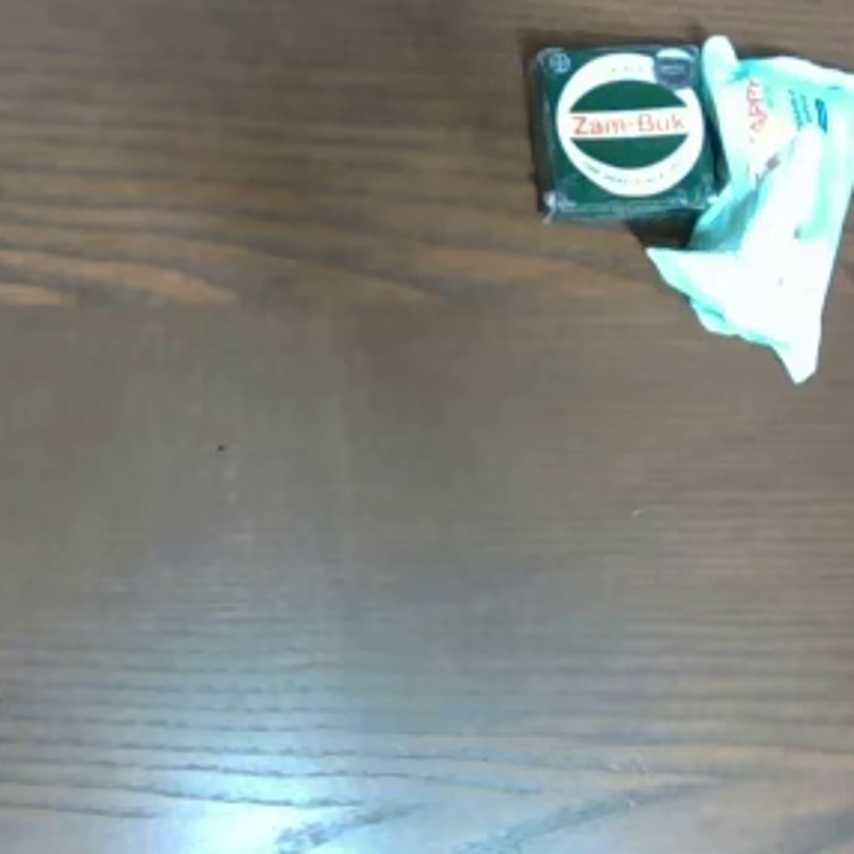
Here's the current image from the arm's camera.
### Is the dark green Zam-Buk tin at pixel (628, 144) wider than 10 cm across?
No.

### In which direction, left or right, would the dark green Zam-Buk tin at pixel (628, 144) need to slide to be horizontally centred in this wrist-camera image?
Left.

